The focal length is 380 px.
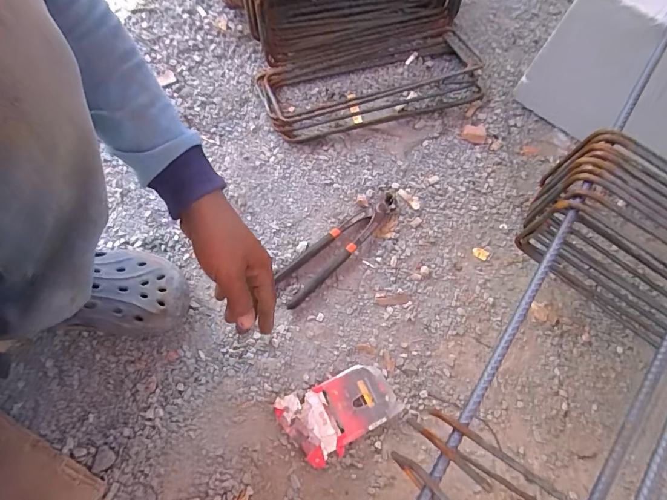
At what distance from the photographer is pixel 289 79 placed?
64.8 cm

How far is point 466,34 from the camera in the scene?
2.319ft

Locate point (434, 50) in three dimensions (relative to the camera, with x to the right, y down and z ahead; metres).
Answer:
(0.182, -0.359, 0.686)

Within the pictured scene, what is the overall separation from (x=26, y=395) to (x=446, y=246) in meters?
0.584

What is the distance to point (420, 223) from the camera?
580 millimetres

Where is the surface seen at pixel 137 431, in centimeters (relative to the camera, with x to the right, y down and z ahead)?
(-23.7, 22.0, 46.2)

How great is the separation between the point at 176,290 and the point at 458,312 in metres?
0.380

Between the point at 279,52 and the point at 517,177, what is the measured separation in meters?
0.461

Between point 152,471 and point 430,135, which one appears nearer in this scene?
point 152,471

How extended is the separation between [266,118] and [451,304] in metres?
0.416

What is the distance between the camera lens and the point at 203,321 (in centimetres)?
51.1

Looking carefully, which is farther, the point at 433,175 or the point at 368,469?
the point at 433,175

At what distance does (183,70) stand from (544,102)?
0.615 metres

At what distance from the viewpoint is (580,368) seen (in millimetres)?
519

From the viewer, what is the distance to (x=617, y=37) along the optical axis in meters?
0.510

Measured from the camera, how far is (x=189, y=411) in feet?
1.544

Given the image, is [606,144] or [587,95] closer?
[606,144]

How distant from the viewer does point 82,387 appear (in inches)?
18.73

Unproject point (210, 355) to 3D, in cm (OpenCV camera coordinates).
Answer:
(-15.9, 13.7, 49.4)

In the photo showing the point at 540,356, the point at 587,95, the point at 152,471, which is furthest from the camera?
the point at 587,95

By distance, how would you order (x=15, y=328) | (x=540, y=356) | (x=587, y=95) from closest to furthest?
(x=15, y=328), (x=540, y=356), (x=587, y=95)

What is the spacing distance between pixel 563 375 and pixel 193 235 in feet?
1.649

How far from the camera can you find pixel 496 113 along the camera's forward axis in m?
0.654
